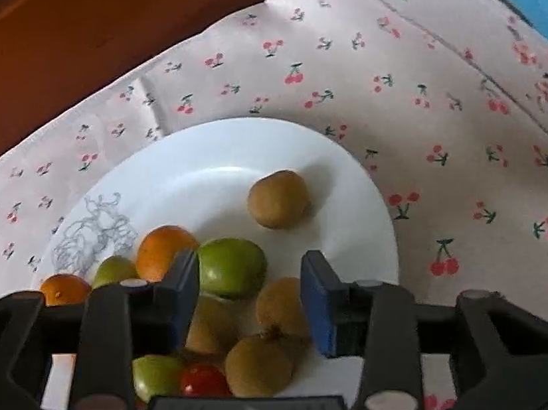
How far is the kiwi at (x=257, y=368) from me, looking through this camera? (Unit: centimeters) 17.9 centimeters
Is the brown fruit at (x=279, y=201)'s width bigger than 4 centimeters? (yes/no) No
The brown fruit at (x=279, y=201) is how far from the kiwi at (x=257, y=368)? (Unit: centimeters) 8.0 centimeters
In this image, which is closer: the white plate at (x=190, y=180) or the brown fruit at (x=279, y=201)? The brown fruit
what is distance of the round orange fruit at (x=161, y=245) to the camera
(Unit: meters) 0.231 meters
